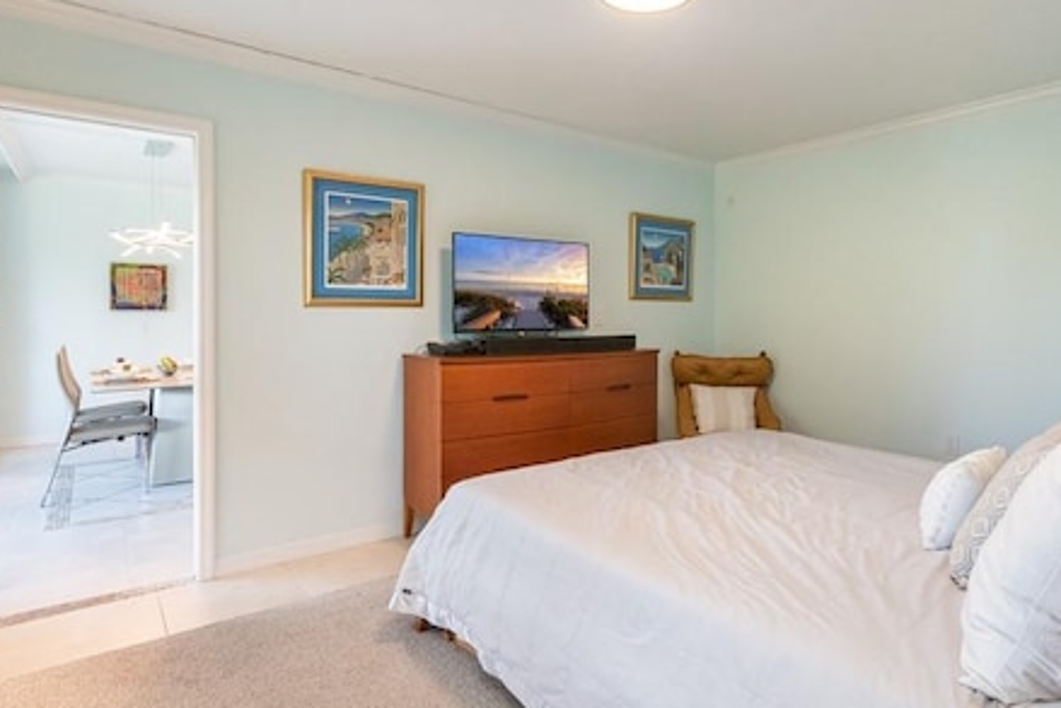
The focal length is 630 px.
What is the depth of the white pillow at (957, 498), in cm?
166.1
